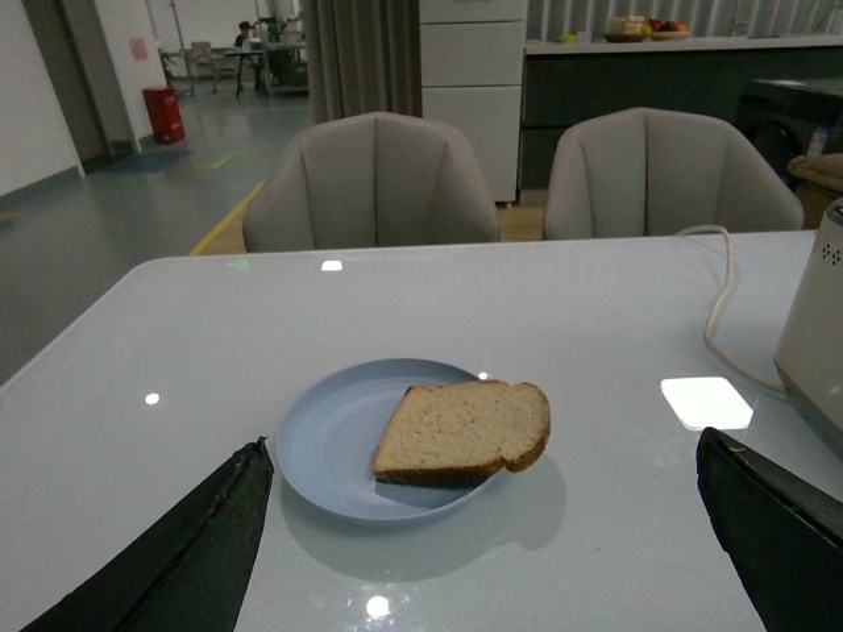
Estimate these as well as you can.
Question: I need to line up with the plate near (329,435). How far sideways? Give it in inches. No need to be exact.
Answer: 4 in left

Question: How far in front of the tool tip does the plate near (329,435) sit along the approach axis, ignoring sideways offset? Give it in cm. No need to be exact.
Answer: roughly 28 cm

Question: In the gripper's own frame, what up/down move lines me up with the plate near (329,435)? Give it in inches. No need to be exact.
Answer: 10 in down

